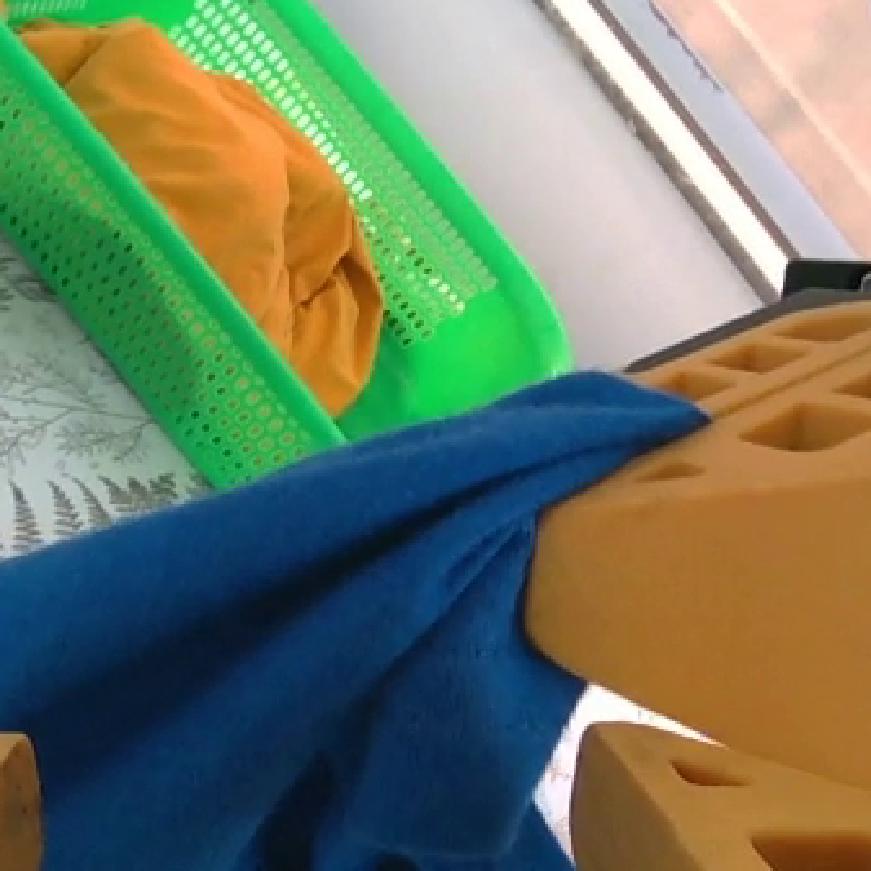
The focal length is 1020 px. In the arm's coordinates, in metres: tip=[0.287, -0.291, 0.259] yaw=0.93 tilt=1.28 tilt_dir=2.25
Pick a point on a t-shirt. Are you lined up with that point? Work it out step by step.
T-shirt: pixel (244, 634)
Where the gripper would land if lowered straight down: left of the picture
Gap right in the picture ≈ -0.003 m
Gap up in the picture ≈ 0.017 m
Picture right, in the arm's axes = (cos(yaw), sin(yaw)) = (cos(0.93), sin(0.93)) = (0.598, 0.802)
Picture up, in the arm's axes = (-sin(yaw), cos(yaw)) = (-0.802, 0.598)
Move = gap right × picture right + gap up × picture up = -0.003 × (0.598, 0.802) + 0.017 × (-0.802, 0.598) = (-0.015, 0.008) m
Target = tip + move = (0.287, -0.291) + (-0.015, 0.008) = (0.272, -0.283) m
Length of the move = √((-0.015)² + 0.008²) = 0.017 m
Lined up (within 0.02 m)? 0.017 < 0.02, so yes
